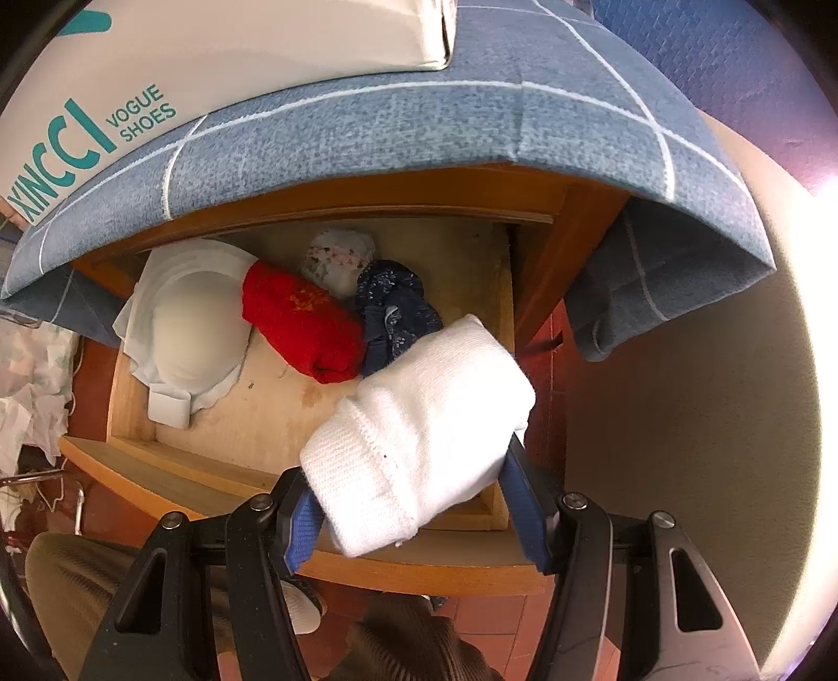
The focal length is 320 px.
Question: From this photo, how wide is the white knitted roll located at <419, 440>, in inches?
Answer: 2.1 inches.

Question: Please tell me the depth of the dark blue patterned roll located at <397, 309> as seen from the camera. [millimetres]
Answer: 226 millimetres.

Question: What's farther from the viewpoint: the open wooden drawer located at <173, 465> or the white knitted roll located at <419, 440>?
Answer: The open wooden drawer.

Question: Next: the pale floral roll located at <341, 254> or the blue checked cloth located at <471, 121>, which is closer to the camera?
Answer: The blue checked cloth.

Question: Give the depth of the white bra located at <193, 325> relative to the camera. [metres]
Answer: 0.234 metres.

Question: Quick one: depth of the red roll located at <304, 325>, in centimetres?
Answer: 21.7 centimetres.

